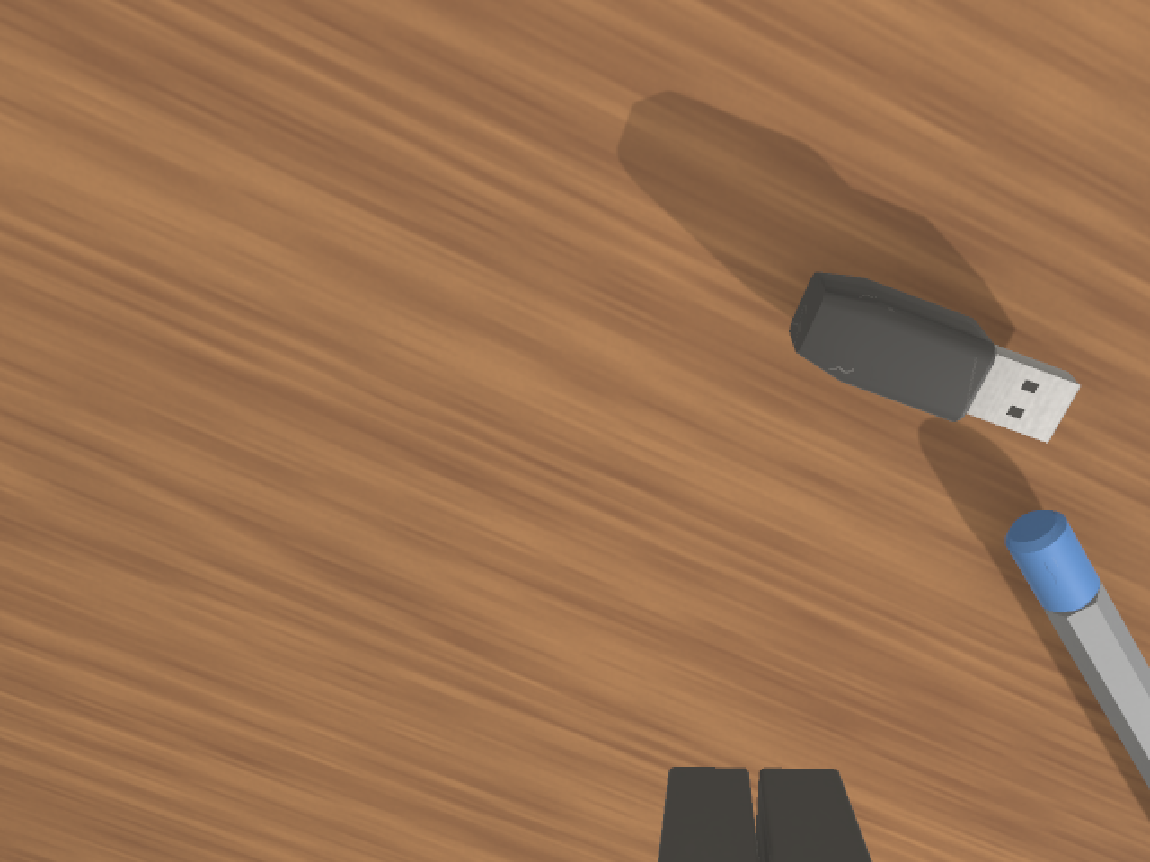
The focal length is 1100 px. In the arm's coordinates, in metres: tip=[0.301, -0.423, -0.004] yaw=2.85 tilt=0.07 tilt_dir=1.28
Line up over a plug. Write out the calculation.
Plug: pixel (924, 356)
Going straight down, the gripper lands at: (725, 596)
Error right in the image: about 0.021 m
Error up in the image: about 0.041 m
Image right, in the arm's axes = (cos(yaw), sin(yaw)) = (cos(2.85), sin(2.85)) = (-0.958, 0.287)
Image up, in the arm's axes = (-sin(yaw), cos(yaw)) = (-0.287, -0.958)
Move = error right * image right + error up * image up = 0.021 * (-0.958, 0.287) + 0.041 * (-0.287, -0.958) = (-0.032, -0.033) m
Goal = tip + move = (0.301, -0.423) + (-0.032, -0.033) = (0.269, -0.456) m
Length of the move = sqrt((-0.032)^2 + (-0.033)^2) = 0.046 m
Already lined up (within 0.02 m)? 0.046 >= 0.02, so no
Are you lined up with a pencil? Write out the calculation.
Pencil: pixel (1123, 685)
Going straight down, the gripper lands at: (725, 596)
Error right in the image: about 0.055 m
Error up in the image: about -0.008 m
Image right, in the arm's axes = (cos(yaw), sin(yaw)) = (cos(2.85), sin(2.85)) = (-0.958, 0.287)
Image up, in the arm's axes = (-sin(yaw), cos(yaw)) = (-0.287, -0.958)
Move = error right * image right + error up * image up = 0.055 * (-0.958, 0.287) + (-0.008) * (-0.287, -0.958) = (-0.050, 0.023) m
Goal = tip + move = (0.301, -0.423) + (-0.050, 0.023) = (0.251, -0.400) m
Length of the move = sqrt((-0.050)^2 + 0.023^2) = 0.055 m
Lined up (within 0.02 m)? 0.055 >= 0.02, so no
